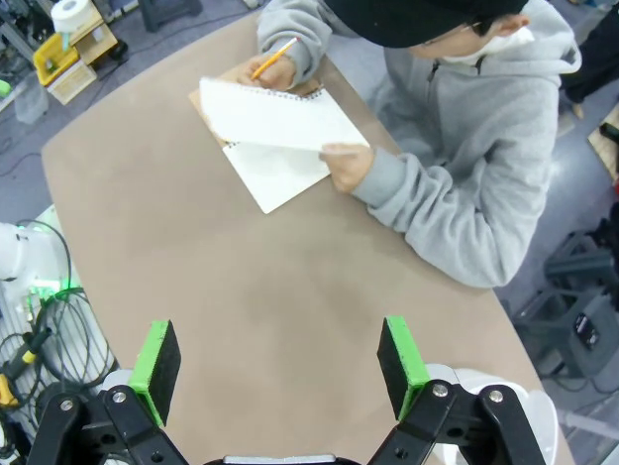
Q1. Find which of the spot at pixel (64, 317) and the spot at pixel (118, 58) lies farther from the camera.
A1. the spot at pixel (118, 58)

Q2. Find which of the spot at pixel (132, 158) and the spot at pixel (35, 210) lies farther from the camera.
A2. the spot at pixel (35, 210)

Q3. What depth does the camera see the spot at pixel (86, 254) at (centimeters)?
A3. 55.8cm

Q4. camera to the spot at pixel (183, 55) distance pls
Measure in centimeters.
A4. 63.8cm

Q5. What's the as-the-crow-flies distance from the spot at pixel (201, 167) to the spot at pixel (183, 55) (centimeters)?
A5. 26.2cm

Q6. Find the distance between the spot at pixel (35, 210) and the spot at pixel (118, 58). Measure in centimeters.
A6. 92.6cm

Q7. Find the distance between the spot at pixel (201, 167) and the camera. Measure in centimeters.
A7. 58.7cm

